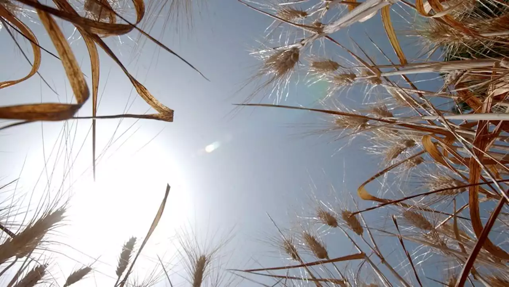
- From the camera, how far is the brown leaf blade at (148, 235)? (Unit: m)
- 0.466m
